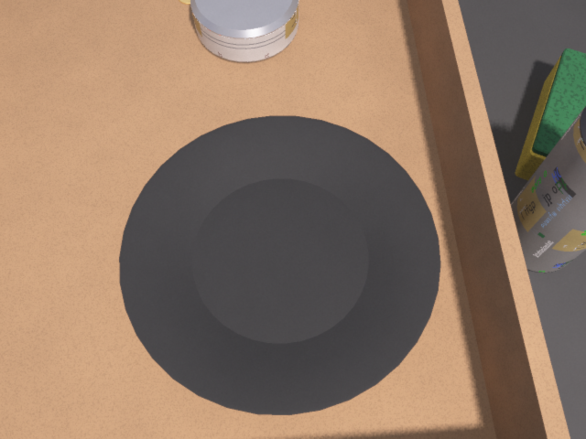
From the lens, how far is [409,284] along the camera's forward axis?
36.2cm

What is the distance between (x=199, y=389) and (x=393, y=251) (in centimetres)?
15.0

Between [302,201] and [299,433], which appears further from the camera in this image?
[302,201]

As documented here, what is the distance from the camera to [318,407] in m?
0.326

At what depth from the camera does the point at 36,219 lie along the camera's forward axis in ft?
1.306

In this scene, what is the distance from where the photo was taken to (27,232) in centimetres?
39.4

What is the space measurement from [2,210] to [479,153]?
324 millimetres

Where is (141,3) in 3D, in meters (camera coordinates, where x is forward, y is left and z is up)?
(0.484, 0.129, 0.184)

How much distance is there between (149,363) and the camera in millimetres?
356

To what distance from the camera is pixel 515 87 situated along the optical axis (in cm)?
44.8

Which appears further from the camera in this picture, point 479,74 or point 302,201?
point 479,74

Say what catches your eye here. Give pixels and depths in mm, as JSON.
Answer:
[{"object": "plate", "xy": [279, 265], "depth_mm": 378}]

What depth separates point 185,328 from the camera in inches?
13.92

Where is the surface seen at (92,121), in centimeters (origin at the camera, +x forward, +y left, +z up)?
(43.3, 15.2, 7.5)

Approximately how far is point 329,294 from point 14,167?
24.8cm

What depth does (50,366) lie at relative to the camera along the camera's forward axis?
0.355 m

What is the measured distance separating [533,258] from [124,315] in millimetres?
266

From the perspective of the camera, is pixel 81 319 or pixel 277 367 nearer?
pixel 277 367
